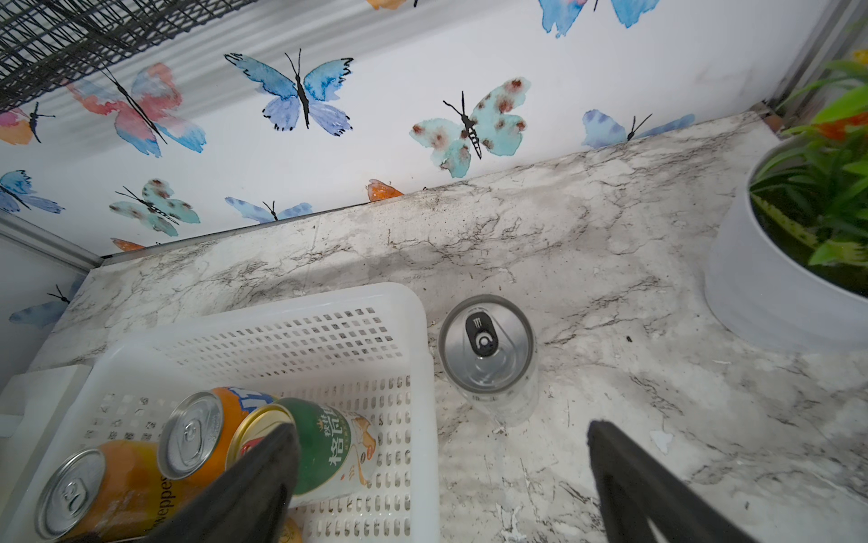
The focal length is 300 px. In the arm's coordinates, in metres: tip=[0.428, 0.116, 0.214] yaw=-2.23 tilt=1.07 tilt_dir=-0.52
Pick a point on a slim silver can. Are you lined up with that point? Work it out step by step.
Slim silver can: pixel (488, 353)
Where the gripper would land if lowered vertically: (499, 471)
Gap right in the picture ~ 0.012 m (as if seen from straight overhead; perspective puts the point's pixel left of the landing spot)
Gap up in the picture ~ 0.046 m
Picture right, in the arm's axes = (cos(yaw), sin(yaw)) = (cos(-2.23), sin(-2.23)) = (-0.612, -0.790)
Picture up, in the arm's axes = (-sin(yaw), cos(yaw)) = (0.790, -0.612)
Move = gap right * picture right + gap up * picture up = 0.012 * (-0.612, -0.790) + 0.046 * (0.790, -0.612) = (0.029, -0.038) m
New position = tip + move = (0.428, 0.116) + (0.029, -0.038) = (0.457, 0.078) m
Length of the move = sqrt(0.029**2 + (-0.038)**2) = 0.048 m
Lined up (within 0.02 m)? 0.048 >= 0.02, so no
